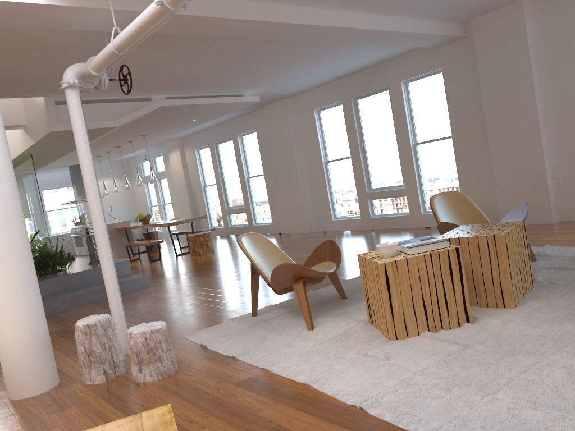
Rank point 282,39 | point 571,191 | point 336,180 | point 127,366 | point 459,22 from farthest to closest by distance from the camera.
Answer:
point 336,180
point 459,22
point 571,191
point 282,39
point 127,366

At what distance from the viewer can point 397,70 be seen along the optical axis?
25.7 feet

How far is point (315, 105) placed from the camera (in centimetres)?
937

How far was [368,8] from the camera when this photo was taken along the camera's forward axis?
17.6 feet

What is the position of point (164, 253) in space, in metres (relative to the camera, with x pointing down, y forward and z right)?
(0.84, 10.90, -2.70)

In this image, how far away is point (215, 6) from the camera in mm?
4320

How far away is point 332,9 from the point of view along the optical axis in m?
5.21

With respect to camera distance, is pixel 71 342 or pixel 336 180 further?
pixel 336 180

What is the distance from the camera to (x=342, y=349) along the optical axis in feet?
10.3

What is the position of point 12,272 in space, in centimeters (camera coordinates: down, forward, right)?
(38, 330, -183)

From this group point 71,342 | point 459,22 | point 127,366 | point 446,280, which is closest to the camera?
point 446,280

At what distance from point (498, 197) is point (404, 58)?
8.52ft

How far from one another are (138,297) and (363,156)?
179 inches

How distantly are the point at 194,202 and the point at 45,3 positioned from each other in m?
10.3

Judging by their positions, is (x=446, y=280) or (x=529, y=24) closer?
(x=446, y=280)

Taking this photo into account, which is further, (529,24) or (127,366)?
(529,24)

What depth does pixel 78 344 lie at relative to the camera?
3.39m

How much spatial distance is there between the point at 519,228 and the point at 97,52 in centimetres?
419

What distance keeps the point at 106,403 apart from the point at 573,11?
631 centimetres

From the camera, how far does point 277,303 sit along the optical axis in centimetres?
471

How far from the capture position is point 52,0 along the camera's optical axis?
3.49m

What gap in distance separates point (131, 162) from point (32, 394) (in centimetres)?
1385

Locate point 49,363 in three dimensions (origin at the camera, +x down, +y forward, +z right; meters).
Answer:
(1.03, 3.45, -1.65)
